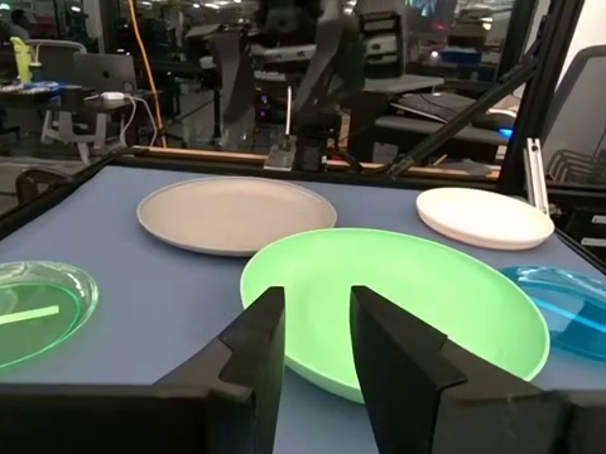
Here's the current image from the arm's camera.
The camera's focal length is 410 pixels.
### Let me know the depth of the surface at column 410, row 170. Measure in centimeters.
80.1 centimeters.

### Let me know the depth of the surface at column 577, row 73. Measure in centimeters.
128.0 centimeters.

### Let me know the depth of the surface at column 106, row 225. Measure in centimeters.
51.7 centimeters.

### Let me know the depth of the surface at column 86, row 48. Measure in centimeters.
221.4 centimeters.

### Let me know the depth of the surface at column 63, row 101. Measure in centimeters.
191.1 centimeters.

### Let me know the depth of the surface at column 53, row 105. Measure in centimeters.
188.5 centimeters.

